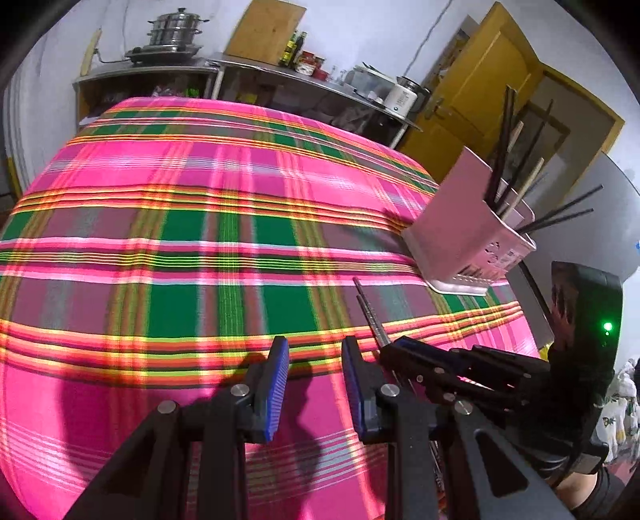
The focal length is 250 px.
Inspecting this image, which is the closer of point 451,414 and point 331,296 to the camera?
point 451,414

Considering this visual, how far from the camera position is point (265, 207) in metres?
0.222

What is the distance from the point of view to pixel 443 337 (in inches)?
8.45

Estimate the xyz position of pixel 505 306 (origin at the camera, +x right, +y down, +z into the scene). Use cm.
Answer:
(31.0, 4.4, 31.8)

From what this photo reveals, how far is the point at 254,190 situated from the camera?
23.0 centimetres

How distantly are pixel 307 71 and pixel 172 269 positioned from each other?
1.436 meters

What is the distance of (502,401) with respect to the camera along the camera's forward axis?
9.6cm

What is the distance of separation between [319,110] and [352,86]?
0.867 ft

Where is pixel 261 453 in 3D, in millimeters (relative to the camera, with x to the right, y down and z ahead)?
(-31, 95, 108)

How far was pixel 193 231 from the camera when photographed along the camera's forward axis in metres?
0.174

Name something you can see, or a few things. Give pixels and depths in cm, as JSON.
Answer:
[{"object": "counter", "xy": [279, 72], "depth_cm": 78.1}, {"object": "pink utensil holder", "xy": [459, 228], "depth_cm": 21.9}]

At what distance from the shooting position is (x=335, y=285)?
0.652 feet

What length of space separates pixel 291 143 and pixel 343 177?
9.8cm

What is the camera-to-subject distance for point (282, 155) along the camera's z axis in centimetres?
29.7

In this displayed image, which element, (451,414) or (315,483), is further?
(315,483)

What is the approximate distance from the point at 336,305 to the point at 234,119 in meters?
0.354

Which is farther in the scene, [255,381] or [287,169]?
[287,169]

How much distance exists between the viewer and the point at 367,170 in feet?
1.227
